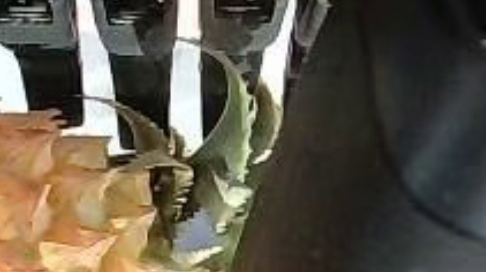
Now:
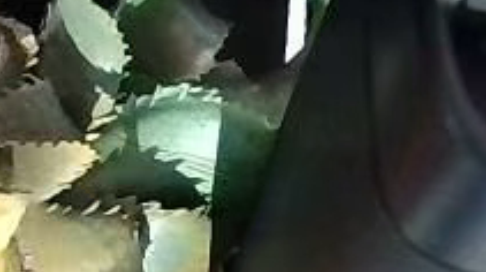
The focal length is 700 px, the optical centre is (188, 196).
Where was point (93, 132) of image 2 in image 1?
moved
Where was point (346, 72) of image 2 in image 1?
on the gripper
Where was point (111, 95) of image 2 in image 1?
moved
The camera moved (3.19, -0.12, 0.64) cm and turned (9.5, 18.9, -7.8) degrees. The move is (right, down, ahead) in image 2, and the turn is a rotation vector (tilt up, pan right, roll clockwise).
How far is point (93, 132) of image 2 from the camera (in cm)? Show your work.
In image 1: it moved, so can't triangulate
Depth by eye ≈ 8.4 cm
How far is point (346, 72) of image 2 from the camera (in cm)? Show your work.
In image 1: it moves with the camera, so can't triangulate
Depth by eye ≈ 6.6 cm
